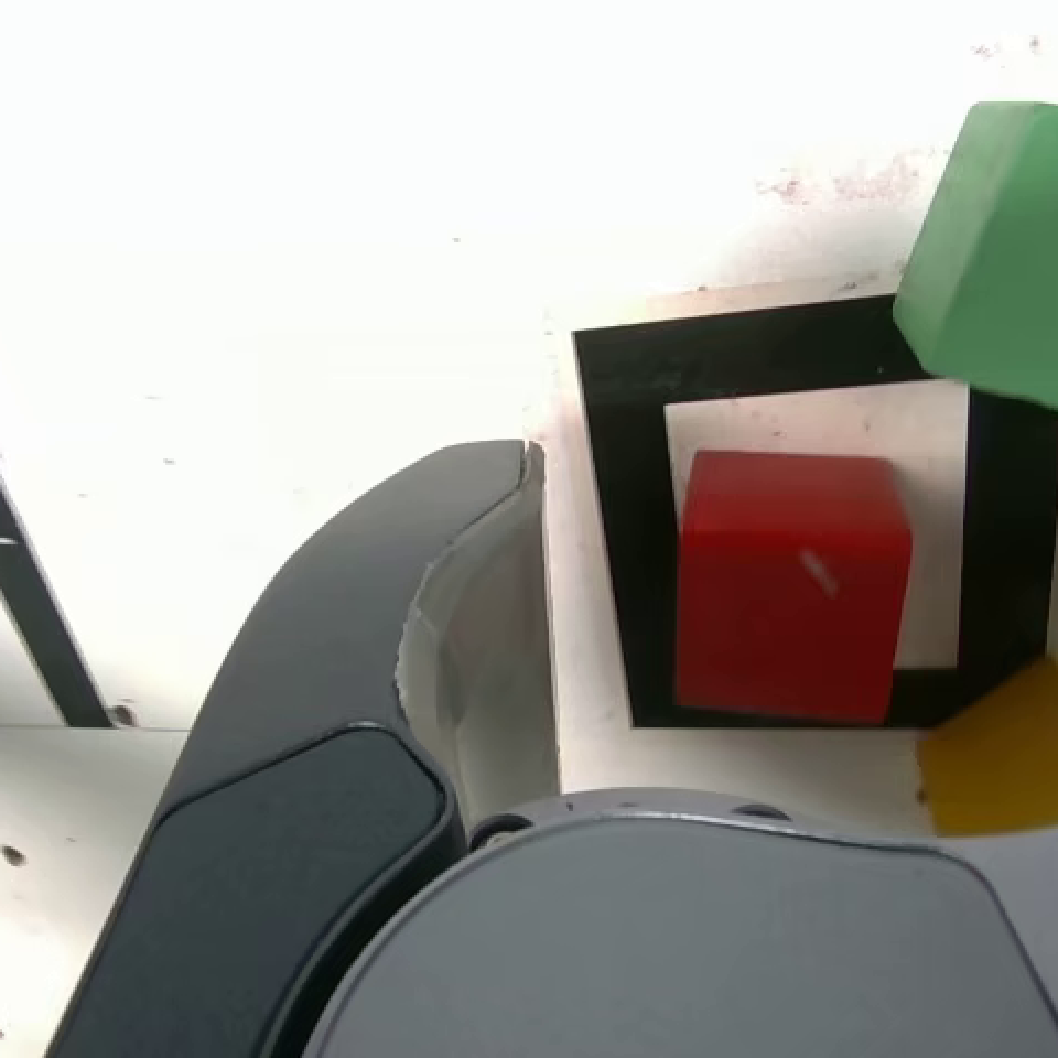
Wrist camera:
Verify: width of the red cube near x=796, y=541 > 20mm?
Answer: yes
